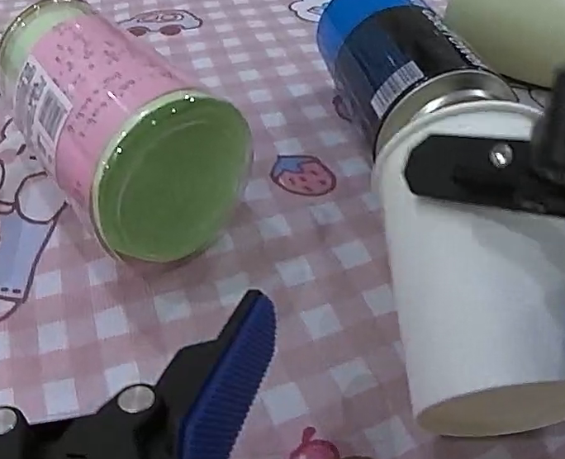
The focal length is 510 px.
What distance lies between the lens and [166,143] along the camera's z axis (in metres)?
0.158

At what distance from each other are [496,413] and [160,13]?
13.87 inches

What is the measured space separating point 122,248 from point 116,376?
0.043 m

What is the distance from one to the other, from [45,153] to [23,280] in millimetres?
51

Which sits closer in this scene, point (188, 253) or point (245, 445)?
point (245, 445)

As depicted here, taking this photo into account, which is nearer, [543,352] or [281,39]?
[543,352]

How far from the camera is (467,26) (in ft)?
0.883

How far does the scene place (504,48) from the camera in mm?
271

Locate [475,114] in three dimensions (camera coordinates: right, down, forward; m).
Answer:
(0.060, -0.036, 0.148)

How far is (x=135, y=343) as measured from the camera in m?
0.170

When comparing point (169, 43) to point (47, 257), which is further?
point (169, 43)

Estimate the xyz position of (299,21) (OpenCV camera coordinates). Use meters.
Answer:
(0.008, -0.150, 0.352)

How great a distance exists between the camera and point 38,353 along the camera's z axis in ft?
0.542

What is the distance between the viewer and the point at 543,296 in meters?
0.112

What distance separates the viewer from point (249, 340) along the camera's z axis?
10.7cm

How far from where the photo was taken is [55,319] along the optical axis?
17.6 centimetres

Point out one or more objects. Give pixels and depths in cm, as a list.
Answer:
- pink can (122, 124): 14.9 cm
- pink checked tablecloth (130, 371): 16.3 cm

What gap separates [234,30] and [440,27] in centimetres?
17.9
